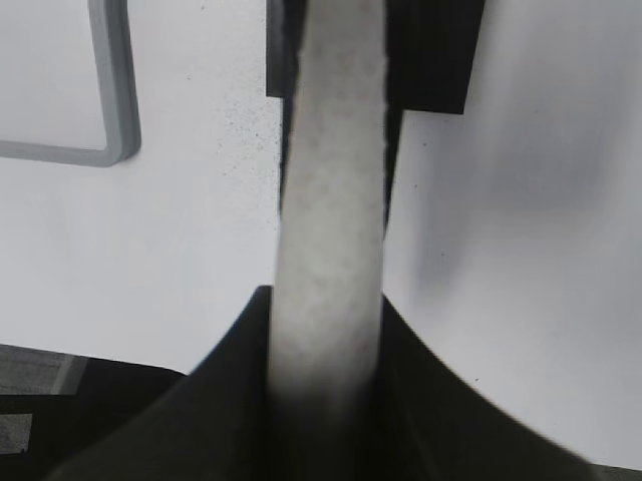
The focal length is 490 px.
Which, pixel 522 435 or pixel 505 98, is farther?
pixel 505 98

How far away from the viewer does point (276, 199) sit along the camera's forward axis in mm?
224

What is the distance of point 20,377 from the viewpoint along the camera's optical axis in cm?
95.1

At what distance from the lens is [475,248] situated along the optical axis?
0.727ft

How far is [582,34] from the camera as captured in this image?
0.579ft

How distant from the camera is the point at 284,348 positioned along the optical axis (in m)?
0.086

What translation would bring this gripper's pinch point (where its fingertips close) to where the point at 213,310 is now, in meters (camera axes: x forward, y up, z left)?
(0.138, -0.021, 0.057)

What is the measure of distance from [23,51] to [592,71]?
0.222 metres

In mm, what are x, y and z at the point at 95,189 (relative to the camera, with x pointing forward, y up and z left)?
(234, 15, 107)

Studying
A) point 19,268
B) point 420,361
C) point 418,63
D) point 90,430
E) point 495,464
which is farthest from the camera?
point 90,430

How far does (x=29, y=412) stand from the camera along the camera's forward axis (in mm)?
484

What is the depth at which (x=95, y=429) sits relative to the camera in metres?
0.493

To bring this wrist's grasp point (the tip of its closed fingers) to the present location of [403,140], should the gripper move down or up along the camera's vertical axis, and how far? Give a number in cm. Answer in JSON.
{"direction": "up", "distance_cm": 5.9}

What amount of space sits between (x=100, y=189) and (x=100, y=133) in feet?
0.102

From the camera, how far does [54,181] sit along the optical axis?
0.235 metres

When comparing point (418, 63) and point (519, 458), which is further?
point (418, 63)

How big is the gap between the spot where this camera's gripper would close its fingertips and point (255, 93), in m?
0.116

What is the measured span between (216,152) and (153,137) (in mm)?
28

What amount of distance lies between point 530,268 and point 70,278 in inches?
9.04

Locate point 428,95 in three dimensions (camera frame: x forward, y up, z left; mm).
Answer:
(190, 49, -41)

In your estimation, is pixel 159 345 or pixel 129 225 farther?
pixel 159 345

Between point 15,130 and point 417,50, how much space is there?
0.582 ft

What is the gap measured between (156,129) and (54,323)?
139mm

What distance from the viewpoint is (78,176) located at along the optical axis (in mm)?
232

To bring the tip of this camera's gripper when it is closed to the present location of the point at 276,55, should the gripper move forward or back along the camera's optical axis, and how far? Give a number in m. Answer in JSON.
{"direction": "forward", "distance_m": 0.070}

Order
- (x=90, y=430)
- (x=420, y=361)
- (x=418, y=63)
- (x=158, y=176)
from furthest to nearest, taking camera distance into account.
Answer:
(x=90, y=430), (x=158, y=176), (x=418, y=63), (x=420, y=361)

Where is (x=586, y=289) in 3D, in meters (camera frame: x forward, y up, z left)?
(0.223, -0.030, -0.118)
